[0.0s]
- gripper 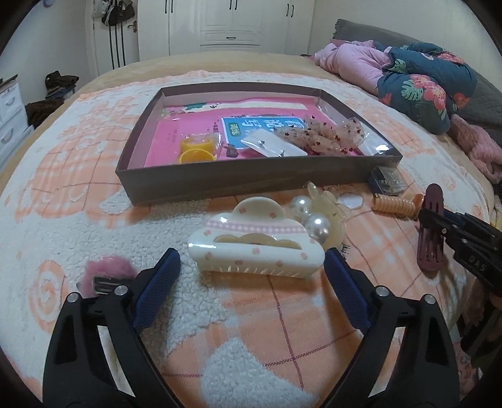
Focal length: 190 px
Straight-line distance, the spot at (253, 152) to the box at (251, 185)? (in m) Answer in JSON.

{"value_m": 0.062}

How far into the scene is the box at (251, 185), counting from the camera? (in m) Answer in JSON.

{"value_m": 0.158}

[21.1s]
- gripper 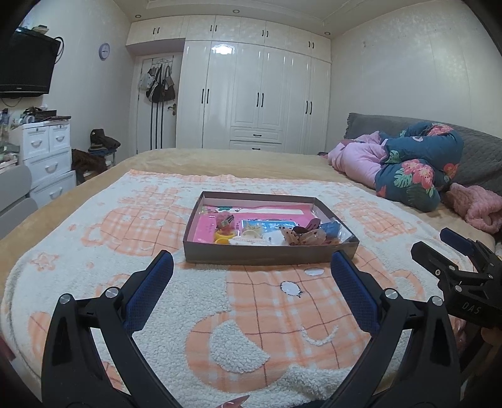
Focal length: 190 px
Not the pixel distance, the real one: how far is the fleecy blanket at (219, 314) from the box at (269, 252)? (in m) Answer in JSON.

{"value_m": 0.124}

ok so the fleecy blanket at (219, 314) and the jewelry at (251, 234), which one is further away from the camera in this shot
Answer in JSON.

{"value": "jewelry"}

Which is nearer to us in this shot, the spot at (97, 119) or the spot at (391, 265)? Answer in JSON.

{"value": "spot at (391, 265)"}

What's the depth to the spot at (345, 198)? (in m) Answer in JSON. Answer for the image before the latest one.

{"value_m": 0.173}

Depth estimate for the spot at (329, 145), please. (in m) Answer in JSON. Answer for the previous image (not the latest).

{"value_m": 0.177}

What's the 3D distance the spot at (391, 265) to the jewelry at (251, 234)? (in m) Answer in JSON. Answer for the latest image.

{"value_m": 0.276}

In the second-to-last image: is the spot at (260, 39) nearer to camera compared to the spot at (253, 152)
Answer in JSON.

{"value": false}

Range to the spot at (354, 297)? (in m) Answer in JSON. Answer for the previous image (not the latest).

{"value_m": 0.069}

